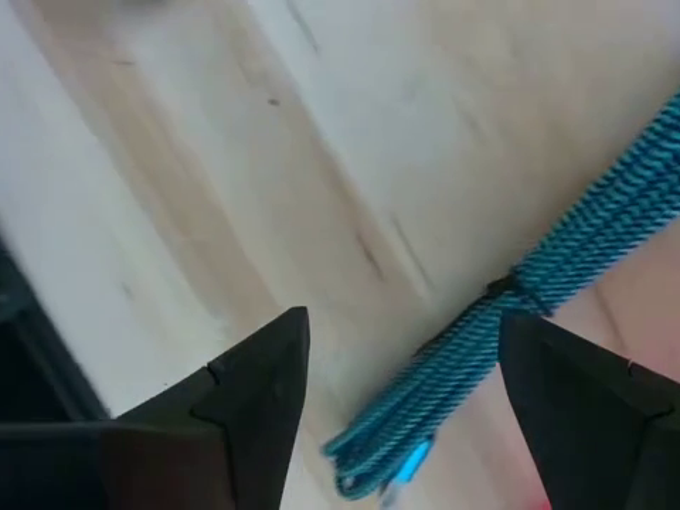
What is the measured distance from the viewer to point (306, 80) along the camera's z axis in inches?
5.48

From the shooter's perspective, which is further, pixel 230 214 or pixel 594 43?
pixel 230 214

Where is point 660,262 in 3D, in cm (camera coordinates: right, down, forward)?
(8.6, 0.2, 11.7)

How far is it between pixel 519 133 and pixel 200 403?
0.342 ft

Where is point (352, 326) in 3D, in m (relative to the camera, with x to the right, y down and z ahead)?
(0.004, 0.023, 0.151)

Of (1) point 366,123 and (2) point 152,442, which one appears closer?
(2) point 152,442

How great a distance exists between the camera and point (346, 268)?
5.81 inches

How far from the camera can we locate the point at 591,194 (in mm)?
113

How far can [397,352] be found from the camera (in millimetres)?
147

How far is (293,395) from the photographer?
0.09 m

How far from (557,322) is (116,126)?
0.519 ft

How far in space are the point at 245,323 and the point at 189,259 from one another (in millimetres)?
30

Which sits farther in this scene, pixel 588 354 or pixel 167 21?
pixel 167 21

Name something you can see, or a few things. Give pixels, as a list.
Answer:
- teal braided cable (584, 241)

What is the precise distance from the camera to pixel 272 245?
0.15 meters

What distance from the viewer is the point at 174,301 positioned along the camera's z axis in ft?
0.56

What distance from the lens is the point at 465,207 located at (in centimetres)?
13.1

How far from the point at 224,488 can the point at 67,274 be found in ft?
0.52
